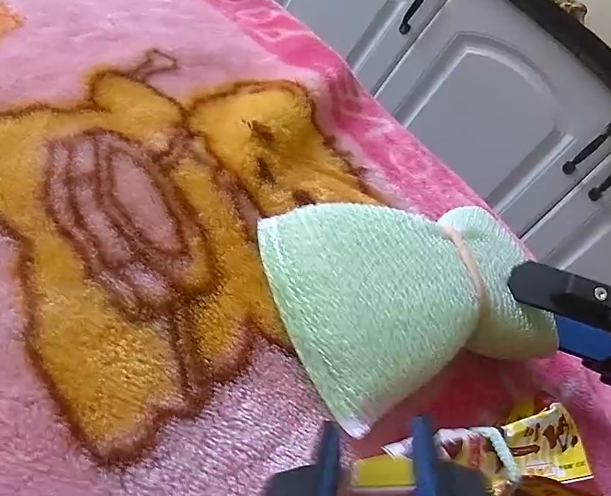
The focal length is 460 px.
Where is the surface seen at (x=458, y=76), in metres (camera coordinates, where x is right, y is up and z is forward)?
(0.263, 0.320, 0.764)

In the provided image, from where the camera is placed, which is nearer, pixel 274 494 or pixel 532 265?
pixel 274 494

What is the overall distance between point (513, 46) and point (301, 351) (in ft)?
2.46

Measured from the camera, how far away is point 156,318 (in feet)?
0.47

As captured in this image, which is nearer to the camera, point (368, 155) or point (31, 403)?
point (31, 403)

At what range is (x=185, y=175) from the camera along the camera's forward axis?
0.20 m

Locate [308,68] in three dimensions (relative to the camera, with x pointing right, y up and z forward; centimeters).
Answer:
(-0.1, 12.5, 30.4)

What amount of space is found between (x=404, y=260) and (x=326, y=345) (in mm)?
41

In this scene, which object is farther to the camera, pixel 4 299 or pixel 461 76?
pixel 461 76

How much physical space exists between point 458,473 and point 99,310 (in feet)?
0.37

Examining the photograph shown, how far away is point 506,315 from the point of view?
166 mm

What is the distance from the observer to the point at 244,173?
20.9cm

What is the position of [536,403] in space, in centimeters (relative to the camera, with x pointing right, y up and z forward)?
(11.2, -7.4, 19.5)

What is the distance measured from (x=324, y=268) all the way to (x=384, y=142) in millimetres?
181

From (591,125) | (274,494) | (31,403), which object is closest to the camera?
(274,494)

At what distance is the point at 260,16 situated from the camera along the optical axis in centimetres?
36.9

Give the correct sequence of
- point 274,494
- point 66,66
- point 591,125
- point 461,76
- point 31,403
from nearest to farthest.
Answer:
point 274,494 < point 31,403 < point 66,66 < point 591,125 < point 461,76

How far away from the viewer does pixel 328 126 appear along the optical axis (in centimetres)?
28.6

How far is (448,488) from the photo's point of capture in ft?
0.26

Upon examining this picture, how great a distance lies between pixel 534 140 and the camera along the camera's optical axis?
0.71 meters

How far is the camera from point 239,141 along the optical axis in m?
0.22

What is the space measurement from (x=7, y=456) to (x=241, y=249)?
0.377ft

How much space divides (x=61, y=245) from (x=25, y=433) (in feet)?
0.22
